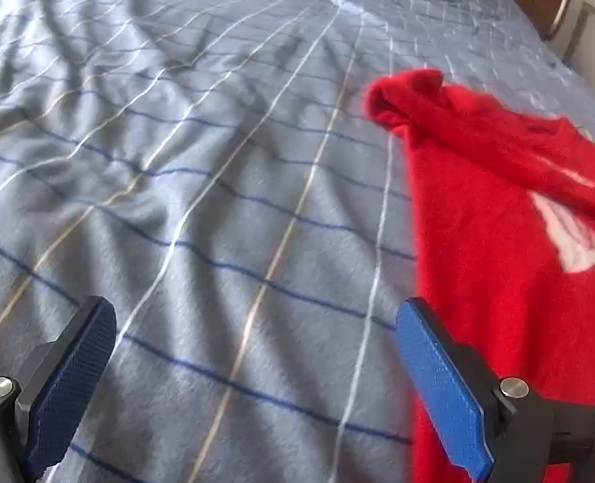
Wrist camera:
farther item, the wrinkled grey-blue cover located at <98, 161> vs pixel <138, 62>	pixel <138, 62>
pixel <258, 114> depth beyond pixel <329, 219>	2.6 inches
distance from camera to pixel <214, 396>	5.7 inches
true distance pixel <352, 112> to the wrinkled grey-blue cover located at <98, 161>	8.2 inches
